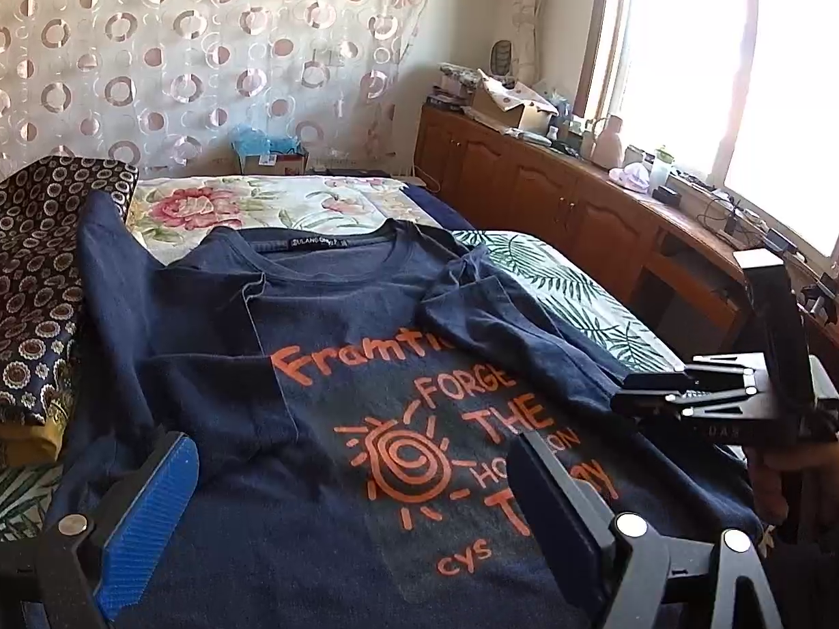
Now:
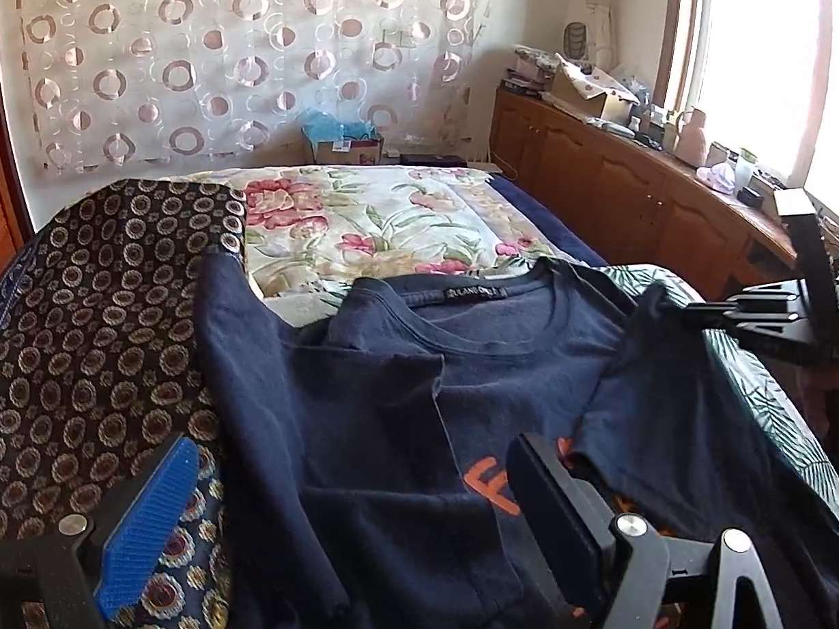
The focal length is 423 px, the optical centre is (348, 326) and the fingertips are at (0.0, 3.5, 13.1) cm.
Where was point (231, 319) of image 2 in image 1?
[102, 233]
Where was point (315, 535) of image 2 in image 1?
[134, 371]
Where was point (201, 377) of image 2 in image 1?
[78, 271]
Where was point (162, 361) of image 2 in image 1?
[55, 262]
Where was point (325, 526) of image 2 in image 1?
[149, 377]
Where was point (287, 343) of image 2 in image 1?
[149, 265]
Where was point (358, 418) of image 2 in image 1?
[192, 316]
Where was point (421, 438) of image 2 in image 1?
[237, 329]
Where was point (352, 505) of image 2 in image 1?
[170, 361]
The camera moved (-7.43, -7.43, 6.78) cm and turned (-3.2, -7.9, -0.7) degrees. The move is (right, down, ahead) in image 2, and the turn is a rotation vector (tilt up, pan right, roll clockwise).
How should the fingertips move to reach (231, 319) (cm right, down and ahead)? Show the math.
In image 1: (102, 233)
Lens distortion: too large to triangulate
Estimated depth ≈ 18.8 cm
Right of the camera ≈ -5.4 cm
Down from the camera ≈ -0.3 cm
From the fingertips = (right, down, depth) − fingertips = (-5.4, -0.3, 18.8) − (0.0, 3.5, 13.1) = (-5.4, -3.8, 5.7) cm
If I closed now, would that point be between the fingertips? no
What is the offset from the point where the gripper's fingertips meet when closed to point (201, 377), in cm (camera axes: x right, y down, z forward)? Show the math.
In image 1: (78, 271)
Lens distortion: too large to triangulate
Estimated depth ≈ 18.3 cm
Right of the camera ≈ -6.7 cm
Down from the camera ≈ 2.3 cm
From the fingertips = (right, down, depth) − fingertips = (-6.7, 2.3, 18.3) − (0.0, 3.5, 13.1) = (-6.7, -1.2, 5.2) cm
If I closed now, would that point be between the fingertips? no
